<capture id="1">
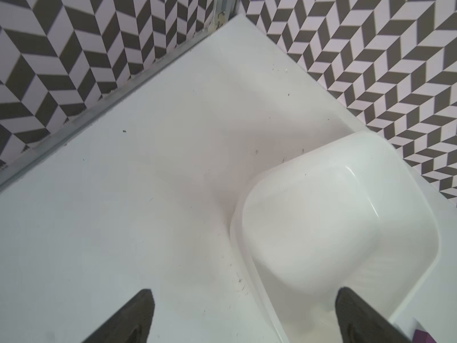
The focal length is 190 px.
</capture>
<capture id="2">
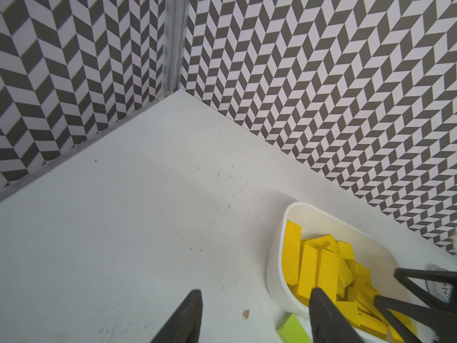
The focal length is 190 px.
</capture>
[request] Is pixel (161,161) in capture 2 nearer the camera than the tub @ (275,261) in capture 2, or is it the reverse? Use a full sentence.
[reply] Between pixel (161,161) in capture 2 and the tub @ (275,261) in capture 2, the one more in the foreground is the tub @ (275,261) in capture 2.
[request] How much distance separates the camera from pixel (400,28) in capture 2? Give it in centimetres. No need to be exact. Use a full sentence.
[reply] Pixel (400,28) in capture 2 has a depth from the camera of 32 cm.
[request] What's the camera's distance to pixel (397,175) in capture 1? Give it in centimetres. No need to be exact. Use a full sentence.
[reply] The camera is separated from pixel (397,175) in capture 1 by 29 cm.
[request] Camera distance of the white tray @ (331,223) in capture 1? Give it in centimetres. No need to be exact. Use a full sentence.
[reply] From the lens, the white tray @ (331,223) in capture 1 is about 26 cm away.
